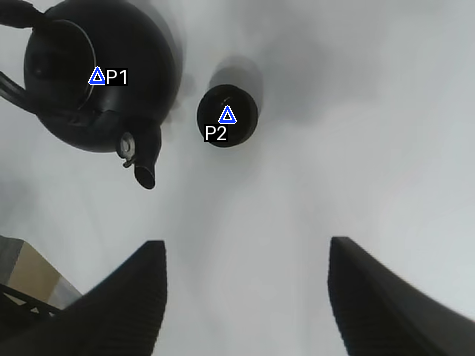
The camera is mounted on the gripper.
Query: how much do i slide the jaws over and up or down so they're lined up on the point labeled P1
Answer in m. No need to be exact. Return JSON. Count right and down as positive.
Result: {"right_m": -0.09, "down_m": -0.03}
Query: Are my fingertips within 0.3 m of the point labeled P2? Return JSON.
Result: {"value": true}
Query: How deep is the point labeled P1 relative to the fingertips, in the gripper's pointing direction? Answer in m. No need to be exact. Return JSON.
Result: {"value_m": 0.17}
